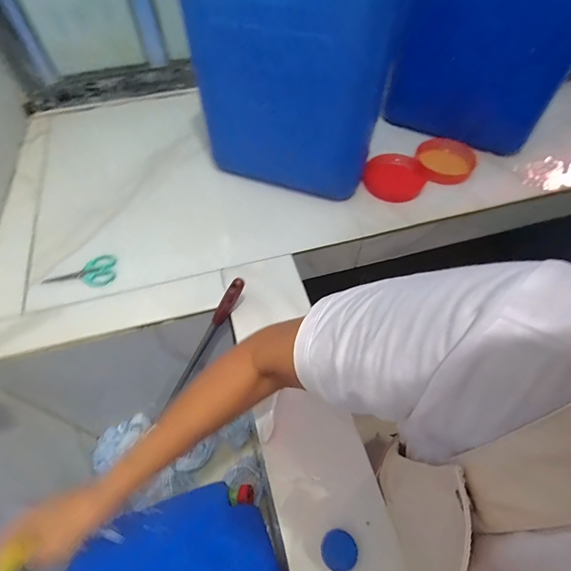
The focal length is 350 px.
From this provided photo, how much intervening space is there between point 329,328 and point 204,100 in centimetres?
55.0

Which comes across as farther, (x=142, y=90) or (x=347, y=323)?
(x=142, y=90)

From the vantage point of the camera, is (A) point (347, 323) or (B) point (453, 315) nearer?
(B) point (453, 315)

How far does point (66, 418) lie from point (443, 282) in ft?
2.654

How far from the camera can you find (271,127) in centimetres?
62.0

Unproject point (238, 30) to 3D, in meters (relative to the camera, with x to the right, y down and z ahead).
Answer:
(-0.068, -0.373, 0.518)

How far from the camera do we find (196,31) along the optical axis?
548 millimetres

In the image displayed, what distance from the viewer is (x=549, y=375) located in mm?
147

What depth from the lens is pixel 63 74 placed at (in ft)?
2.771

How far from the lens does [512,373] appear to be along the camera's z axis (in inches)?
6.11

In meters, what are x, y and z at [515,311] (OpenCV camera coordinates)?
(0.100, 0.011, 0.154)

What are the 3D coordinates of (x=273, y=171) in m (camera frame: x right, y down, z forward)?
(-0.023, -0.229, 0.708)

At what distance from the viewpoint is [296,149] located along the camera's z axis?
653mm

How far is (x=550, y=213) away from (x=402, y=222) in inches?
16.76

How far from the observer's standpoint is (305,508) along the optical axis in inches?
16.44

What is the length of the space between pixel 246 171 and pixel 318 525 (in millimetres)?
621

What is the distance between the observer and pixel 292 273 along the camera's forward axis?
1.958 feet

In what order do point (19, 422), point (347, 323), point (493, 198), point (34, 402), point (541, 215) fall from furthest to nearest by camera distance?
point (541, 215) > point (493, 198) > point (34, 402) > point (19, 422) > point (347, 323)

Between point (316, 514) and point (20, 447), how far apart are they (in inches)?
19.44

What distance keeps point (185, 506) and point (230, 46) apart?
718 mm

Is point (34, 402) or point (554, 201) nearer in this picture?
point (34, 402)

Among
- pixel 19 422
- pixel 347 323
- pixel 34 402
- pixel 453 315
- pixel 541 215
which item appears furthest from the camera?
pixel 541 215

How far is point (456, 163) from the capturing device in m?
0.748
